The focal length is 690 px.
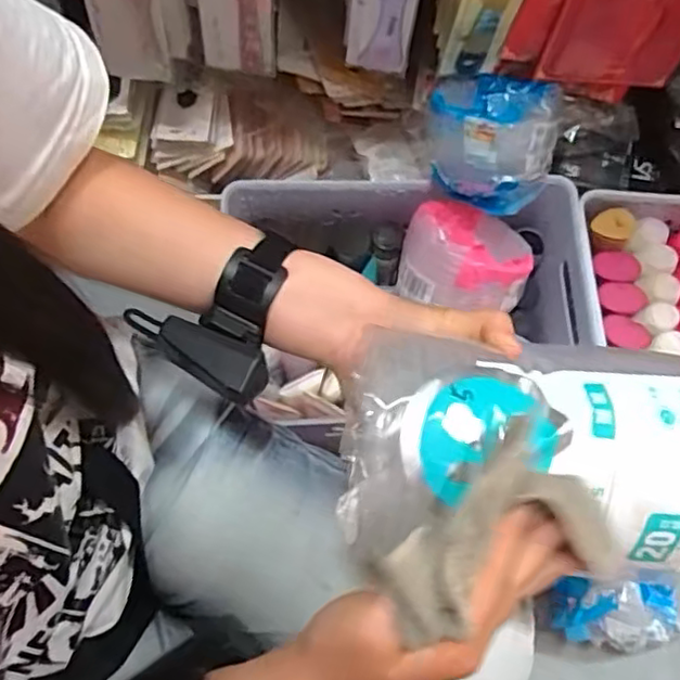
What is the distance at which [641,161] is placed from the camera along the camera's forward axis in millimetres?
825

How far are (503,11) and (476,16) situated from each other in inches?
0.99

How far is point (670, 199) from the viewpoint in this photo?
785 millimetres

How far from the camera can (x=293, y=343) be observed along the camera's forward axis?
0.43m

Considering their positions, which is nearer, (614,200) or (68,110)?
(68,110)

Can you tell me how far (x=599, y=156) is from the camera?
32.65 inches

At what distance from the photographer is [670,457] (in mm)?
331

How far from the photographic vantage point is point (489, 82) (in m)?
0.76

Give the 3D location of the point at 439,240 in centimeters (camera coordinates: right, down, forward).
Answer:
(10.6, -10.5, 73.2)

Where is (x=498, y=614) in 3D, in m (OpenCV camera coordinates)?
(0.071, 0.122, 0.305)

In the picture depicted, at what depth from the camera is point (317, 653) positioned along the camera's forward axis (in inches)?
12.48

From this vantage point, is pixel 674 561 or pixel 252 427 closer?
pixel 674 561

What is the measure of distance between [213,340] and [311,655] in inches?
7.66

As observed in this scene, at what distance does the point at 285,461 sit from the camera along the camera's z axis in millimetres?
519

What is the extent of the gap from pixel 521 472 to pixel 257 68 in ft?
1.83

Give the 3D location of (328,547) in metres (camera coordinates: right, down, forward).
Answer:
(-0.008, 0.141, 0.469)

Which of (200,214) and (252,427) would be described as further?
(252,427)

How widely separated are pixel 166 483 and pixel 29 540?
196mm

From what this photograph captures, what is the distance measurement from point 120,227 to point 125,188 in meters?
0.03

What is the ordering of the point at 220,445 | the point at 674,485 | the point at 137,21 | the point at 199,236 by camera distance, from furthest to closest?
1. the point at 137,21
2. the point at 220,445
3. the point at 199,236
4. the point at 674,485

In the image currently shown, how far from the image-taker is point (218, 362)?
42.5 centimetres

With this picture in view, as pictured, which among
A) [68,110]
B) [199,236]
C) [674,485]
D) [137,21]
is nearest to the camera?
[674,485]

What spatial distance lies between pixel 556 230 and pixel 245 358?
1.719 ft
